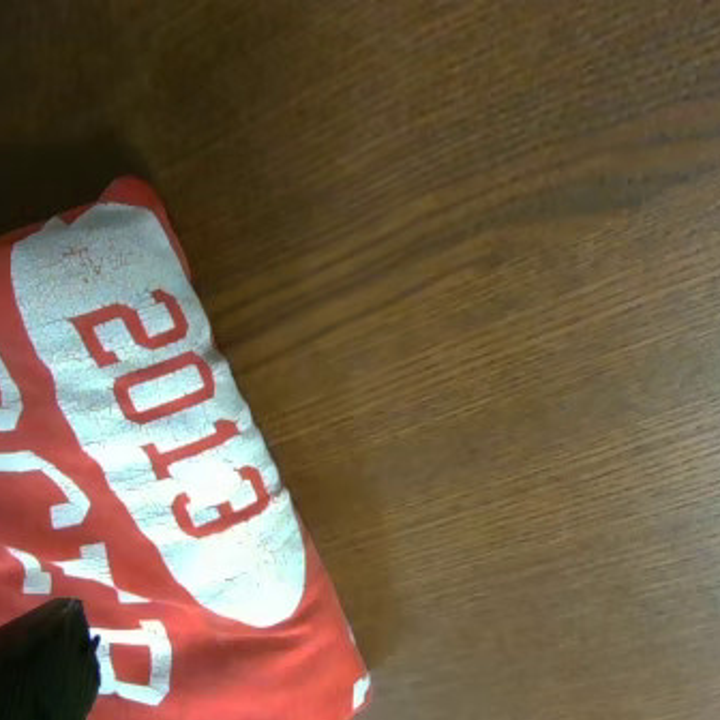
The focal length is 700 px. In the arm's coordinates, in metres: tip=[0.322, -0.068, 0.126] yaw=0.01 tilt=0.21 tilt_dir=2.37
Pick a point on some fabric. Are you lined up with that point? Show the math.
Fabric: at (1, 446)
Going straight down, the gripper lands at: (482, 376)
Gap right in the picture ≈ -0.139 m
Gap up in the picture ≈ -0.017 m
Picture right, in the arm's axes = (cos(yaw), sin(yaw)) = (cos(0.01), sin(0.01)) = (1.000, 0.010)
Picture up, in the arm's axes = (-sin(yaw), cos(yaw)) = (-0.010, 1.000)
Move = gap right × picture right + gap up × picture up = -0.139 × (1.000, 0.010) + (-0.017) × (-0.010, 1.000) = (-0.139, -0.018) m
Goal = tip + move = (0.322, -0.068) + (-0.139, -0.018) = (0.183, -0.086) m
Distance to move = √((-0.139)² + (-0.018)²) = 0.140 m
Lined up (within 0.02 m)? 0.140 ≥ 0.02, so no
